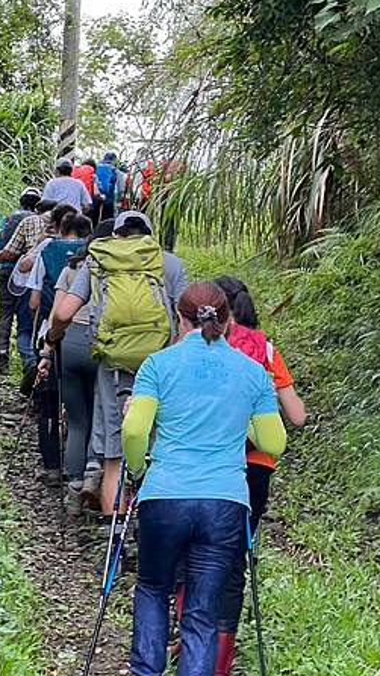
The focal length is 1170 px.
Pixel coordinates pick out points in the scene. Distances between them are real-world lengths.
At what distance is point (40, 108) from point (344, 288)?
380 inches

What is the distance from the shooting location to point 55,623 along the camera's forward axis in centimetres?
547

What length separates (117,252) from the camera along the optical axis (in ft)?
20.0

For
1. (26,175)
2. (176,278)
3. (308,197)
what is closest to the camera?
(176,278)

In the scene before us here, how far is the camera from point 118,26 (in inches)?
1092

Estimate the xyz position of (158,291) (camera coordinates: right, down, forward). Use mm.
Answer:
(-167, -242, 6135)

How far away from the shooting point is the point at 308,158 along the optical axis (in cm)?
1249

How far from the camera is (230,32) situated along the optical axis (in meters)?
10.7

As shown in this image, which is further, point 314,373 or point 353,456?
point 314,373

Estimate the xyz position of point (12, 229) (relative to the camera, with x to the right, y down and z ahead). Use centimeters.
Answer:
(-154, -94, 1012)

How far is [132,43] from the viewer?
26.0m

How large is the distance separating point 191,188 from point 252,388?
7429 mm

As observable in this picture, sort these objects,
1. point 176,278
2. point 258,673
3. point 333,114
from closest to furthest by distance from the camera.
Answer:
point 258,673 → point 176,278 → point 333,114

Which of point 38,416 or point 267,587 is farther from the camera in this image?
point 38,416

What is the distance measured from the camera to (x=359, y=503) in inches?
287

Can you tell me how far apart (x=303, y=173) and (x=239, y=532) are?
29.0 ft

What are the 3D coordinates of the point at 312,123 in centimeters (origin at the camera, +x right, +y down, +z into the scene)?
(103, -180, 979)

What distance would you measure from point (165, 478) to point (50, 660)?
4.23 ft

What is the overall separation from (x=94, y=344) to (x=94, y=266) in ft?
1.37

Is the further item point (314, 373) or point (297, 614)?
point (314, 373)

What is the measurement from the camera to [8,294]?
419 inches

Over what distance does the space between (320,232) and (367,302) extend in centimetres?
195

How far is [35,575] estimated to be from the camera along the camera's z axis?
6.11 metres
